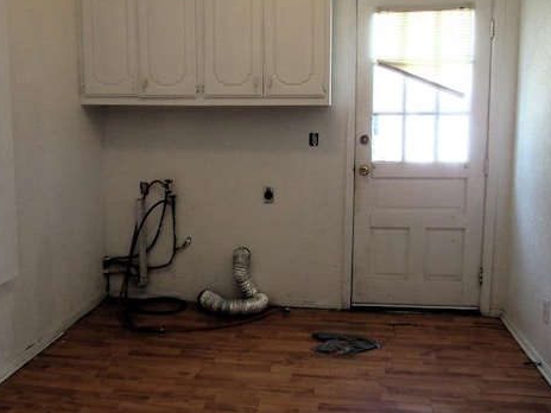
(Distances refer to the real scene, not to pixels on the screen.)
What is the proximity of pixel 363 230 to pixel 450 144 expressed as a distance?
0.83 meters

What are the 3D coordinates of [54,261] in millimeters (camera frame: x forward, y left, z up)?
(2965, 1354, -335)

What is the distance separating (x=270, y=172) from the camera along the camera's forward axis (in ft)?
11.2

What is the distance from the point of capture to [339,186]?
337 cm

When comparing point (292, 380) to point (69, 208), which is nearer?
point (292, 380)

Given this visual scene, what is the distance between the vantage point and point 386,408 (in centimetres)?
231

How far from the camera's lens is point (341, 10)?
3.16 meters

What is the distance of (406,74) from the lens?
3.18m

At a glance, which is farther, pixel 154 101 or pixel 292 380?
pixel 154 101

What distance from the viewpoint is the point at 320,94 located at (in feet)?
9.84

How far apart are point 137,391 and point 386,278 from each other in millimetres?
1825

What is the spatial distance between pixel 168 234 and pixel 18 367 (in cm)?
129

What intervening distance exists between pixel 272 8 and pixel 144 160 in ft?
4.65

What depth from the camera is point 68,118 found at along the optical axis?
3.02m

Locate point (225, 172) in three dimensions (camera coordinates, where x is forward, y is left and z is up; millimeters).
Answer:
(3455, 362, 245)

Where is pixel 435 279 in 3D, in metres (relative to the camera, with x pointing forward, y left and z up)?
(3.42, -1.11, -0.51)

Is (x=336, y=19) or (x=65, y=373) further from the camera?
(x=336, y=19)

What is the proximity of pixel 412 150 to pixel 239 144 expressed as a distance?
47.1 inches

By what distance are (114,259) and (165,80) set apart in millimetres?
1414

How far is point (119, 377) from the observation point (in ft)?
8.40

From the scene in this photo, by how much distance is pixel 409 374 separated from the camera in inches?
103
